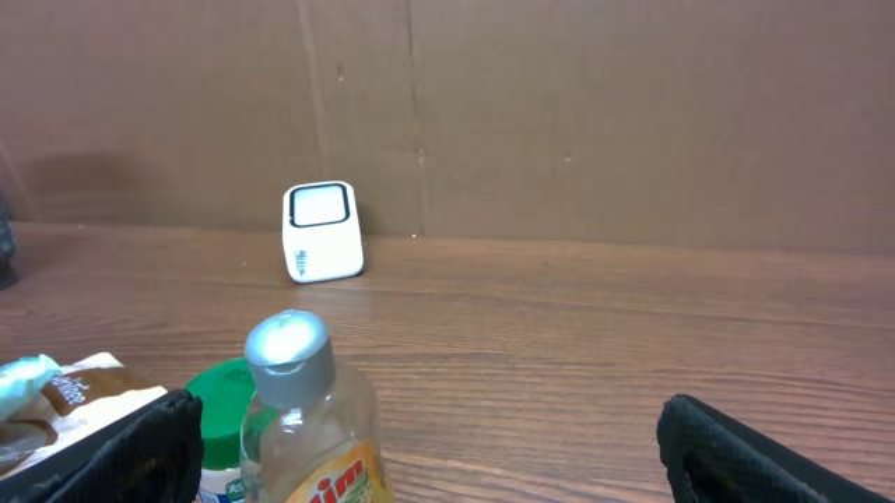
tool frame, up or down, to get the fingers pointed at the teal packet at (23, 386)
Down.
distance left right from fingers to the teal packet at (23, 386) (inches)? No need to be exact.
Left by 11 in.
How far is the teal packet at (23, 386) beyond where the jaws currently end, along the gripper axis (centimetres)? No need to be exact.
17 cm.
